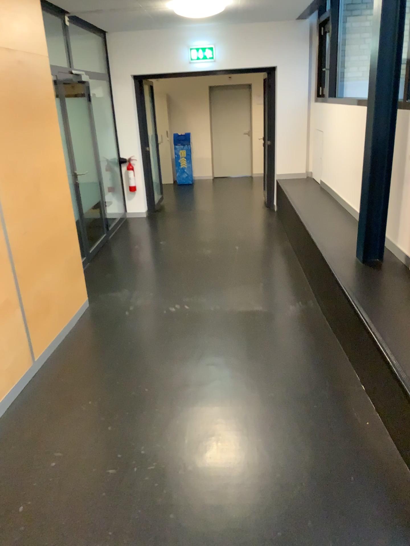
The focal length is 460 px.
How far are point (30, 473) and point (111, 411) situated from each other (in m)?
0.54

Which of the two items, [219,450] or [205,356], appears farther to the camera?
[205,356]

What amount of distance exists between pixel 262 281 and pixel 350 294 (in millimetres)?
1619

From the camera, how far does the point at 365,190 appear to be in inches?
130

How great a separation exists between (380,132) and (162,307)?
219 cm

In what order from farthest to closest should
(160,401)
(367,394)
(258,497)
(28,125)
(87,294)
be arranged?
1. (87,294)
2. (28,125)
3. (160,401)
4. (367,394)
5. (258,497)

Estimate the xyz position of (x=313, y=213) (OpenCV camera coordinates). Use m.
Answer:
(1.17, -0.57, 4.85)

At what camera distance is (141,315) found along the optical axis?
3.82 m

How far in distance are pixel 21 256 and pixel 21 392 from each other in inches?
32.4

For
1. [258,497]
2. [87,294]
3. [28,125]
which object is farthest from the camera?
[87,294]

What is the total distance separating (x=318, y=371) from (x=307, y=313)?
0.95m

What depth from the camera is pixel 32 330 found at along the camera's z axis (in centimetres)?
291

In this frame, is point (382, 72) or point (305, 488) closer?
point (305, 488)

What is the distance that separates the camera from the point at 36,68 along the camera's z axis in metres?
3.15

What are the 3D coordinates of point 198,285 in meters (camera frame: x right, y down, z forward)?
(-0.05, 0.18, 4.44)

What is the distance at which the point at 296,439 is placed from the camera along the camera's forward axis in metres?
2.20

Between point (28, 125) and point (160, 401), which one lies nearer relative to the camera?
point (160, 401)

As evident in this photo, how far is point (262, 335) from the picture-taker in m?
3.39

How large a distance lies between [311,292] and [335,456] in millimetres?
2184

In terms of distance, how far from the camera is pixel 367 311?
267cm

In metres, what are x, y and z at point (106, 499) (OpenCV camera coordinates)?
(-0.40, 0.96, 1.89)

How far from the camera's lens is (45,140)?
324 cm

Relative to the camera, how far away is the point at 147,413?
2473 mm
